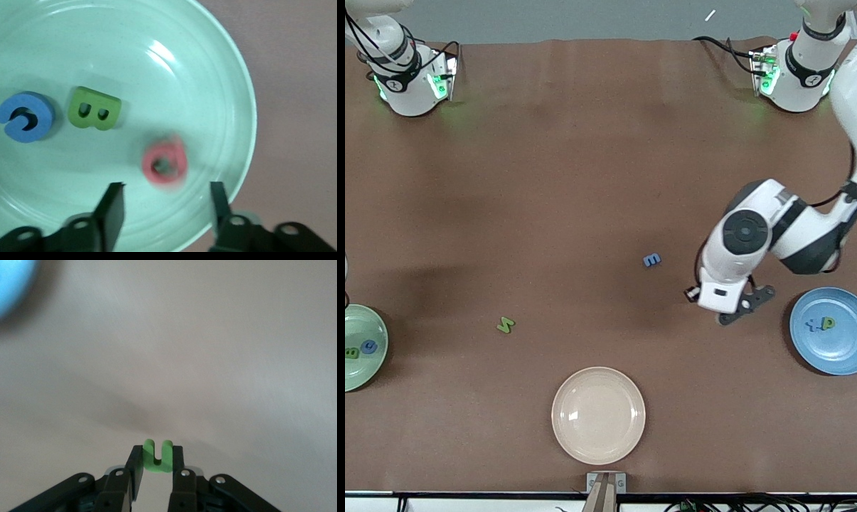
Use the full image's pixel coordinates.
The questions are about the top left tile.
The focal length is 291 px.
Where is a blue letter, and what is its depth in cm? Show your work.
Position in the image: (24, 116)
Edges: (4, 131), (49, 102)
Span in the image = sqrt((49 - 4)^2 + (131 - 102)^2) = 54 px
Real span: about 3.1 cm
Depth = focal length * real span / span in the image = 291 * 3.1 / 54 = 16.7 cm
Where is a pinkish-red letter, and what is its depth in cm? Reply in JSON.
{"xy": [164, 163], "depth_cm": 20.4}
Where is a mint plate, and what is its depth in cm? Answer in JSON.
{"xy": [232, 71], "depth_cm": 18.7}
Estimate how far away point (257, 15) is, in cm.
20.1
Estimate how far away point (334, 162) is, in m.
0.24
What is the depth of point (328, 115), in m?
0.23
